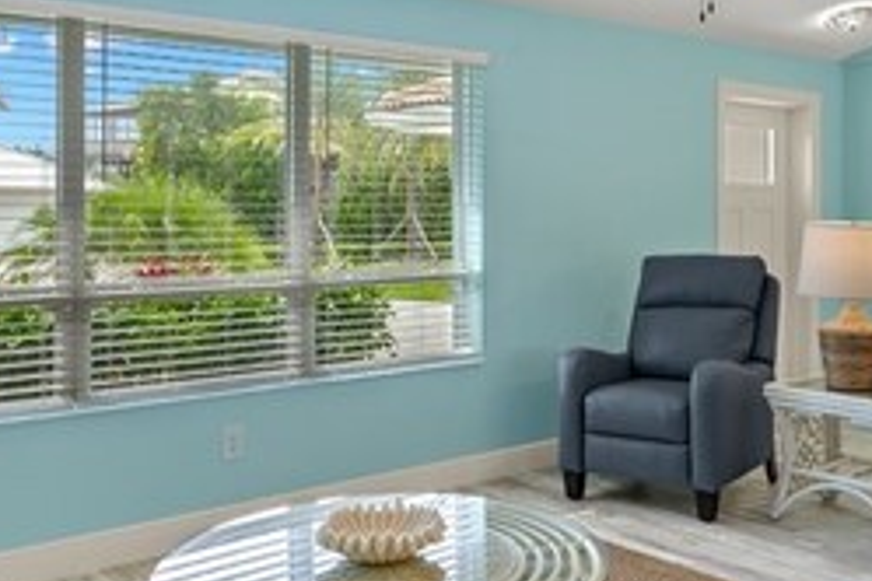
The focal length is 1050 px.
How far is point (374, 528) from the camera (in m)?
2.393
